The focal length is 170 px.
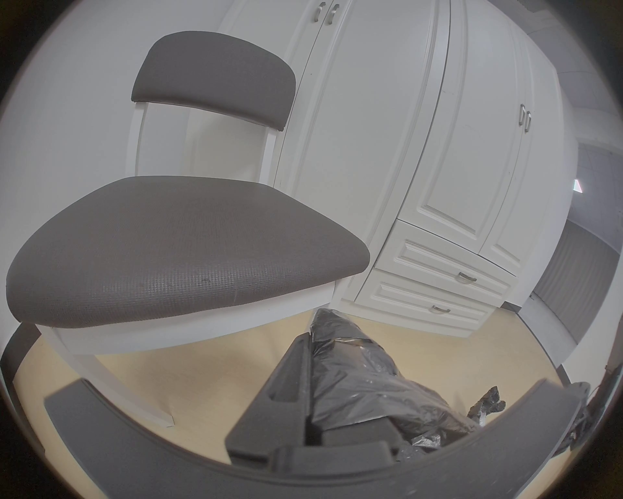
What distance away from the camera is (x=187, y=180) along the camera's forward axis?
0.25 meters

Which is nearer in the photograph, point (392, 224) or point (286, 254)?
point (286, 254)

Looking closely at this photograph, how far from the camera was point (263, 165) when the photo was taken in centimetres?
41.7

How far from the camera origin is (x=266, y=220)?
17.9 cm

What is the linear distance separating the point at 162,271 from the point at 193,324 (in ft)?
0.22

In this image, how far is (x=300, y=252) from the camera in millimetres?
140

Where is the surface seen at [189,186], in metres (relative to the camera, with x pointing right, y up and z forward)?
(-0.194, 0.102, 0.221)

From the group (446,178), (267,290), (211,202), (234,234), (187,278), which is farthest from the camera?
(446,178)

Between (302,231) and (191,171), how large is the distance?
601mm

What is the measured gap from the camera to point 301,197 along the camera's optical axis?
1.683 feet

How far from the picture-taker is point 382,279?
590 mm

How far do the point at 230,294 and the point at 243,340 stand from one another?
0.48 metres

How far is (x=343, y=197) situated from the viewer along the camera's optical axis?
1.613 feet

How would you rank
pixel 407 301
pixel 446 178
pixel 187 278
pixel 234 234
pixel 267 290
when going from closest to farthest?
pixel 187 278
pixel 267 290
pixel 234 234
pixel 446 178
pixel 407 301

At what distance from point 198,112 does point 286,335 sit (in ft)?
2.75

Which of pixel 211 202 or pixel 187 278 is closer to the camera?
pixel 187 278

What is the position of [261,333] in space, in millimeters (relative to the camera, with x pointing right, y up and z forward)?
(-169, -276, 513)

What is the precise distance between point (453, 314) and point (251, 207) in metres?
0.92

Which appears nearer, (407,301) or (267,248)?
(267,248)

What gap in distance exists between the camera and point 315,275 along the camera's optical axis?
13.7cm

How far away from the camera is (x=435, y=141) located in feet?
1.22

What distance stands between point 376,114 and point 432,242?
0.44 meters

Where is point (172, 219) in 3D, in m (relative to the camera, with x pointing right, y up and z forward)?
(-0.127, 0.029, 0.126)
